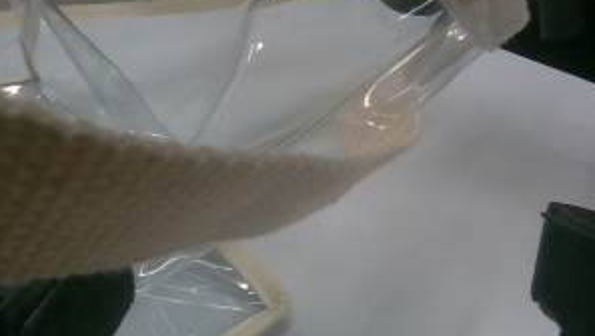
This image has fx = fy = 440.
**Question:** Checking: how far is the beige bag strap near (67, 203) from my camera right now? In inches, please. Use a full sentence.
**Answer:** In this image, the depth of the beige bag strap near (67, 203) is roughly 1.5 in.

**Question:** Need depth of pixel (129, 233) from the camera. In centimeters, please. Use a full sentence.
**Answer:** The range from the camera to pixel (129, 233) is 4.2 cm.

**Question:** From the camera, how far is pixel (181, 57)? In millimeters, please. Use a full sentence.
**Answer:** Measured from the camera, pixel (181, 57) is 367 mm away.

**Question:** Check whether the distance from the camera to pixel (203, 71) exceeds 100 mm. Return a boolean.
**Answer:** True

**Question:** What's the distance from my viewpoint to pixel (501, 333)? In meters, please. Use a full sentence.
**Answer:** From the viewpoint of this photo, pixel (501, 333) is 0.193 m away.

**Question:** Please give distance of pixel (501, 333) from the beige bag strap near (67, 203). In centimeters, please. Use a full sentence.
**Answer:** Between pixel (501, 333) and the beige bag strap near (67, 203), the distance is 20.5 cm.

